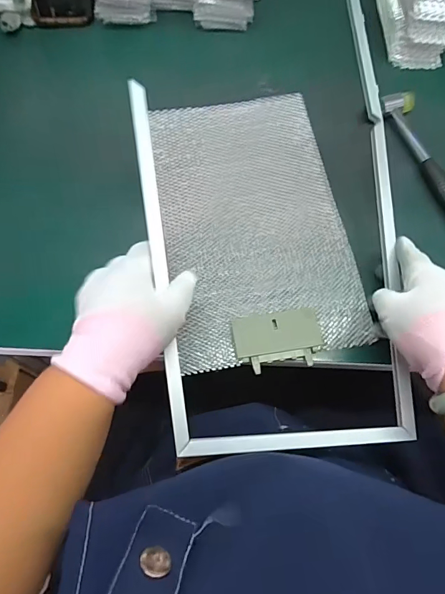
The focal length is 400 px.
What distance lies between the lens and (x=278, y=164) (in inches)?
19.05

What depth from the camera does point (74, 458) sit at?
29.8 centimetres

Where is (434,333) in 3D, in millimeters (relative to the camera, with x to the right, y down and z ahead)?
(165, 28, 315)

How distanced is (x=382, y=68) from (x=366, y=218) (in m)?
0.248

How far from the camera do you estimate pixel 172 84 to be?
57.5 centimetres

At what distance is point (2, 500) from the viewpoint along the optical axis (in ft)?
0.869

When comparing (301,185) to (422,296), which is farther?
(301,185)

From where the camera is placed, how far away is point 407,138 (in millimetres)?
489

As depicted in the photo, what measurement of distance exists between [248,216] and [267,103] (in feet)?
0.542

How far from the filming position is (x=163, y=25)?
22.58 inches

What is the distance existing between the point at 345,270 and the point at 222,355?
160mm

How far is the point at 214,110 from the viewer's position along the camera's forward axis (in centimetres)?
51.5

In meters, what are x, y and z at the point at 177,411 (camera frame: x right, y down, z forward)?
(-0.037, 0.094, 0.332)

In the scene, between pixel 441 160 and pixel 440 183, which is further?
pixel 441 160

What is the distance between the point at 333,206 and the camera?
0.456 m

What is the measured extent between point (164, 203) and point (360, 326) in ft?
0.820

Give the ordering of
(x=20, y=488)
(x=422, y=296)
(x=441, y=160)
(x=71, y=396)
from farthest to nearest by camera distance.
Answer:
(x=441, y=160), (x=422, y=296), (x=71, y=396), (x=20, y=488)

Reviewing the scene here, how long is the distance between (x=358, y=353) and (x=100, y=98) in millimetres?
475

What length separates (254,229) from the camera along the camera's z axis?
1.488 ft

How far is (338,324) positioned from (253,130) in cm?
26.5

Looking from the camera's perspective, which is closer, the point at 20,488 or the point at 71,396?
the point at 20,488

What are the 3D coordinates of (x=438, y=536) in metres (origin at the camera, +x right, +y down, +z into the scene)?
(0.115, 0.127, 0.214)

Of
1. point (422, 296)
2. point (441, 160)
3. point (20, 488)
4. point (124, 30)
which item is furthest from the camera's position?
point (124, 30)
